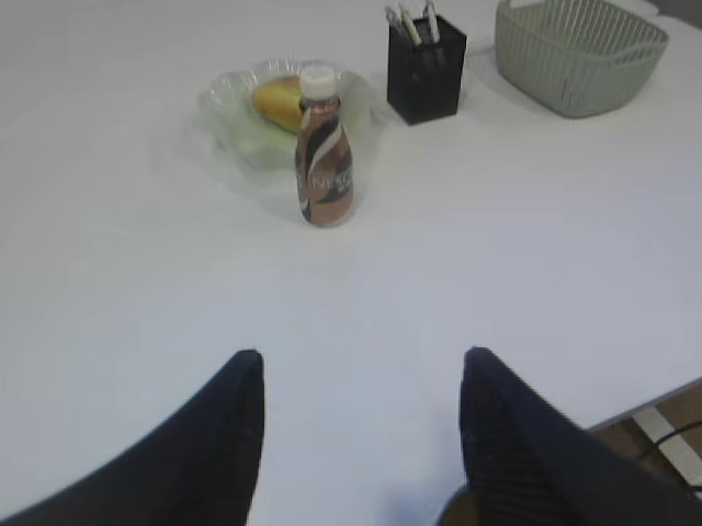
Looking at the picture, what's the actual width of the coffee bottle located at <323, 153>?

Probably around 4.7 cm.

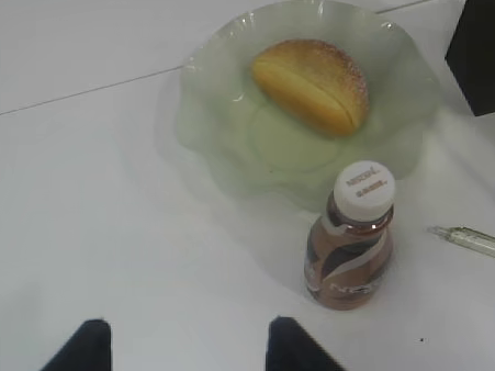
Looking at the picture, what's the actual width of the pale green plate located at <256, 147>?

Probably around 21.5 cm.

